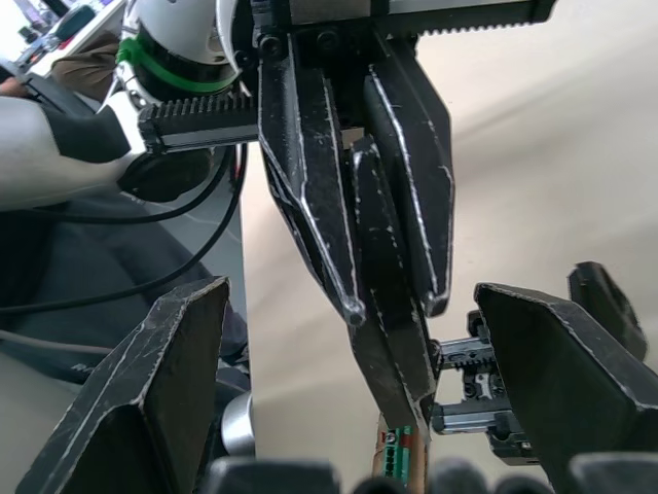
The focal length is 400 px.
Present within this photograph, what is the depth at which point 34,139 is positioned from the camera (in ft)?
0.772

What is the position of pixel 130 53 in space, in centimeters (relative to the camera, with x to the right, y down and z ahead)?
(-10.6, -10.3, 21.2)

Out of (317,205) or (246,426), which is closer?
(317,205)

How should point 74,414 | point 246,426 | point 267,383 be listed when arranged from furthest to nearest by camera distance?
1. point 246,426
2. point 267,383
3. point 74,414

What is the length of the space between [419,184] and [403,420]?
0.058 m

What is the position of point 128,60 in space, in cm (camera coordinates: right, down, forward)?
(-10.9, -10.1, 21.5)

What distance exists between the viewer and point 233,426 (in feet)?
1.295

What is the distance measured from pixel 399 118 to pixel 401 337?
0.144 feet

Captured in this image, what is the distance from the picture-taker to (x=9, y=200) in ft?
0.798

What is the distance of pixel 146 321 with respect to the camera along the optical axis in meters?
0.072

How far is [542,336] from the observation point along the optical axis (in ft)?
0.247

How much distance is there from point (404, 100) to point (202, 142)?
9.5cm

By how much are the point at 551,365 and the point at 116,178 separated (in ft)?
0.904

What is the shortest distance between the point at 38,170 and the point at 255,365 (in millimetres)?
194

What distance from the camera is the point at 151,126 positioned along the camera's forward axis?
14.5 centimetres

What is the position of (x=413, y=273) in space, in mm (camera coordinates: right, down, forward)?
(15, 5, 72)

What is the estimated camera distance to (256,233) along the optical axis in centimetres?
39.1

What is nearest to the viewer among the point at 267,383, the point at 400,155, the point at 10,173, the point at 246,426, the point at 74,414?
the point at 74,414

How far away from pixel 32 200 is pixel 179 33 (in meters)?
0.147

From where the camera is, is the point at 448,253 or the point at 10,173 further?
the point at 10,173

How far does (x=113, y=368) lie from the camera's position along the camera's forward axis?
6.3 centimetres

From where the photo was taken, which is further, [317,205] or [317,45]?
[317,45]

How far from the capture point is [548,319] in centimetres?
7.3
